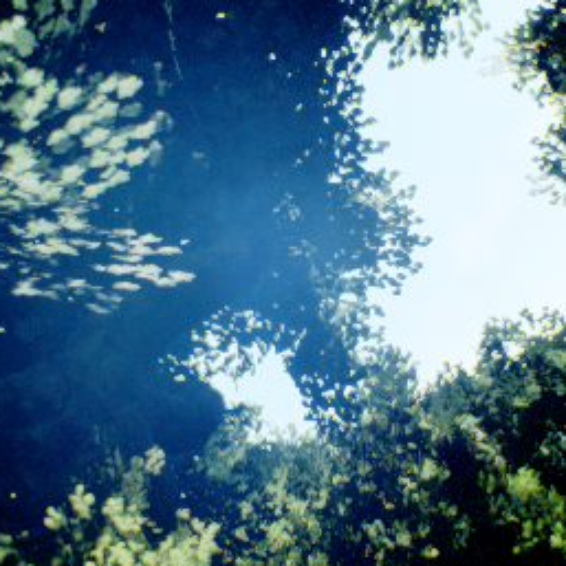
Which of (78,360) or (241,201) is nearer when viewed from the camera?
(78,360)

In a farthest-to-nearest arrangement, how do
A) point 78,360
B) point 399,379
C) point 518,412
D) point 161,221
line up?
point 518,412, point 399,379, point 161,221, point 78,360

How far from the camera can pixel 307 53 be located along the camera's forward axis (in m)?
17.1

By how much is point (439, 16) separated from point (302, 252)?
10454mm

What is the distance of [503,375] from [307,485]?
1640cm

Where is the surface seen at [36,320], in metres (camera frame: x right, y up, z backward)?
(-4.70, -0.68, -13.92)

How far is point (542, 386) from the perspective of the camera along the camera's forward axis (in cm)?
5335

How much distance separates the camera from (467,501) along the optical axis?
141 ft

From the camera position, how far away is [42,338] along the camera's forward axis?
20.7 metres

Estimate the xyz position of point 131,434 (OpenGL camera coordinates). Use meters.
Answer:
(-3.04, -3.04, -14.71)

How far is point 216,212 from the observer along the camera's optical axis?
30.3 metres

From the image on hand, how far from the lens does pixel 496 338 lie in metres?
56.6

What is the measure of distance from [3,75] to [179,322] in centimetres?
901

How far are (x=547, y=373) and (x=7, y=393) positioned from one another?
45963 mm

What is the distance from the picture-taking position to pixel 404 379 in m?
48.6

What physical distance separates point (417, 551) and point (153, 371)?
94.3 feet

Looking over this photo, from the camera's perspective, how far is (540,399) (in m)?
53.8

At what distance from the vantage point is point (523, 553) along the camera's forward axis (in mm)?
42097

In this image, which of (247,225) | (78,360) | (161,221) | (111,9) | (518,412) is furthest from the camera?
(518,412)

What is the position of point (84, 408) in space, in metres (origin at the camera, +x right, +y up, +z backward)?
(-4.00, -2.52, -14.84)

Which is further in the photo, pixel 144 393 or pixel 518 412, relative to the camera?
pixel 518 412

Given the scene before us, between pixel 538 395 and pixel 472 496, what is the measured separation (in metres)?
10.9

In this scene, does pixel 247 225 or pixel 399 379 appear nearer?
pixel 247 225
